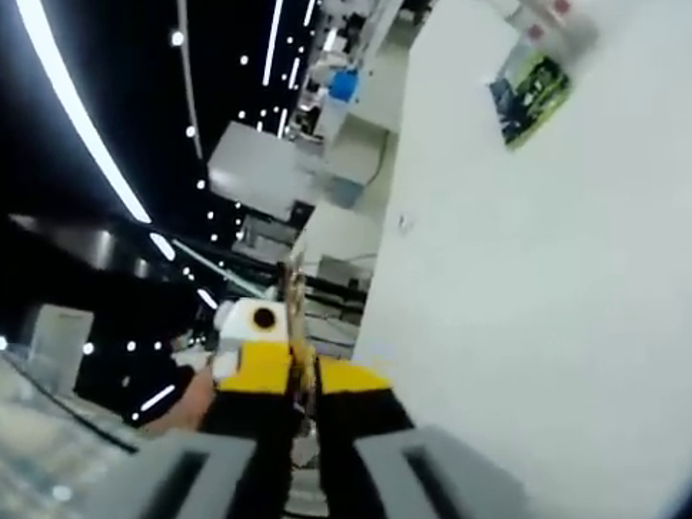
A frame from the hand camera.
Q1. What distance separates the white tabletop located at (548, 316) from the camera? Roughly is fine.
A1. Approximately 19 cm

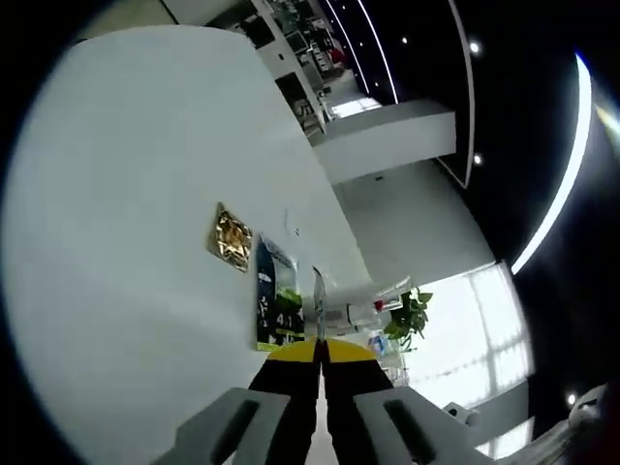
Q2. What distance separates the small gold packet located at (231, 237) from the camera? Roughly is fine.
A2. Approximately 21 cm

